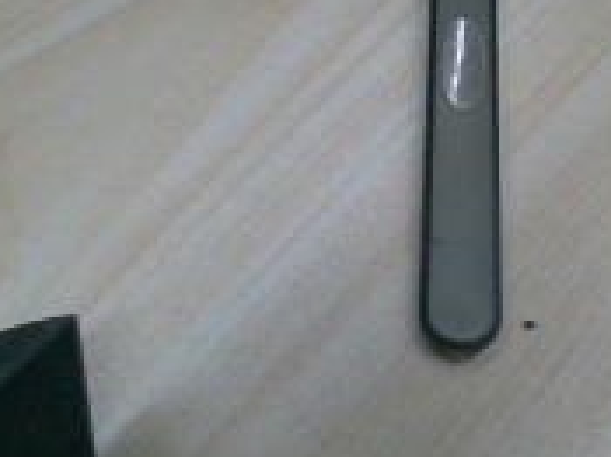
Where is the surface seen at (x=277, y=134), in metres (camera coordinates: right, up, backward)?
(-0.004, 0.015, -0.126)

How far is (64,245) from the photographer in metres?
0.119

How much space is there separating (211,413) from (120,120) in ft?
0.175

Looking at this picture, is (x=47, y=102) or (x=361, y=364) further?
(x=47, y=102)

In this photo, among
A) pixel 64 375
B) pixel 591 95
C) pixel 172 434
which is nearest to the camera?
pixel 64 375

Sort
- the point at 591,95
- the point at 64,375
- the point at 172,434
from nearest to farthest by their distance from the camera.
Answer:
the point at 64,375 < the point at 172,434 < the point at 591,95

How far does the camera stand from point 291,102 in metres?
0.129

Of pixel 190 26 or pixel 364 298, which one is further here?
pixel 190 26

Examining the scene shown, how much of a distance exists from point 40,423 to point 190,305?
0.039 m

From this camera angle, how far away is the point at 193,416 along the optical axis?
103 mm

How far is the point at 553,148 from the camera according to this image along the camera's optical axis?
0.393 feet

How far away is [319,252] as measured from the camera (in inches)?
4.49

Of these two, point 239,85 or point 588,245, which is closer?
point 588,245

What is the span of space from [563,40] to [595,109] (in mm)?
16

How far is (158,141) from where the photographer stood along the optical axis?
5.01 inches

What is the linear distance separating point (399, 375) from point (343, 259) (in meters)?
0.020

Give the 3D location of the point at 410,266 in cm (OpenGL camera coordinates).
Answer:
(1.6, -0.6, -11.2)

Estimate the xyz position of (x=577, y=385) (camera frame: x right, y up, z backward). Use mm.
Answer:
(38, -22, -100)

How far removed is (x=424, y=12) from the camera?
13.7cm

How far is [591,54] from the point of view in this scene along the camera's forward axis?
0.423 ft

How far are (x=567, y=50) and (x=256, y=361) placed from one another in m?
0.076

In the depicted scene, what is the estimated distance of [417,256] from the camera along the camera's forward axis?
0.369 feet

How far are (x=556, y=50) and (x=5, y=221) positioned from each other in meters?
0.095
